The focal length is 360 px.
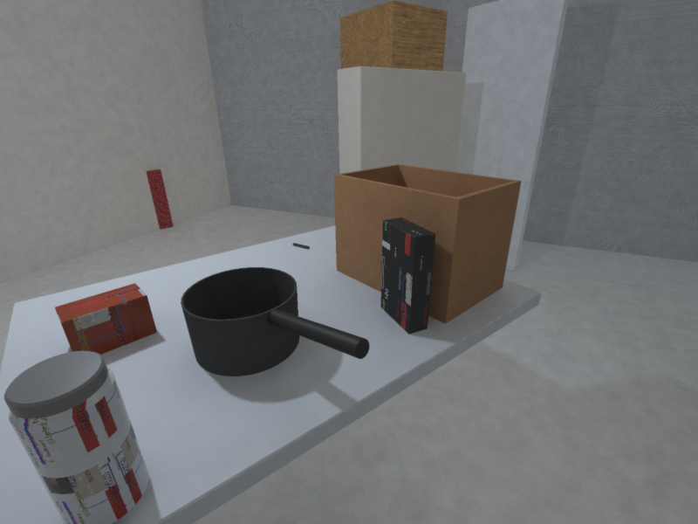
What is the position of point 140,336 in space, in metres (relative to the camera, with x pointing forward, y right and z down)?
(0.592, -0.347, 0.124)

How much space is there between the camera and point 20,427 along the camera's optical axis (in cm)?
26.8

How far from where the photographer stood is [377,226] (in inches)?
26.97

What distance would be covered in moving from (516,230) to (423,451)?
5.033ft

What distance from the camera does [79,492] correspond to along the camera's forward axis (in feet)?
0.982

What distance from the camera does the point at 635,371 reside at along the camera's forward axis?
140.7 cm

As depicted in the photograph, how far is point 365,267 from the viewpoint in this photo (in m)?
0.748

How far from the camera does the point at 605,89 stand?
2223 millimetres

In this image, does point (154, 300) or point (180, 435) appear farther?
point (154, 300)

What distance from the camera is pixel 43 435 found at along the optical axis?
0.889 feet

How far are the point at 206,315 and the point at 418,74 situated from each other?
62.66 inches

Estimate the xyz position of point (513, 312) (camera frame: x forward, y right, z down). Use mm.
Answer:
(666, 307, 94)

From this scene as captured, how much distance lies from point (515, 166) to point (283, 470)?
1.935 meters

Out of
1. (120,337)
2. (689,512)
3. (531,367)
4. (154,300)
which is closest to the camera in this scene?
(120,337)

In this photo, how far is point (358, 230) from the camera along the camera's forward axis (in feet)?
2.402

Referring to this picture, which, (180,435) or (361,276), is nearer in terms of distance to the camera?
(180,435)

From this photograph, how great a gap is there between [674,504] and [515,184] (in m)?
1.006

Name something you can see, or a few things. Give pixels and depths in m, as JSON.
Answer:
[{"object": "pot", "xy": [257, 332], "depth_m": 0.488}, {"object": "box", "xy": [107, 320], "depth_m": 0.551}, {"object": "jar", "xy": [78, 437], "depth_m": 0.284}]
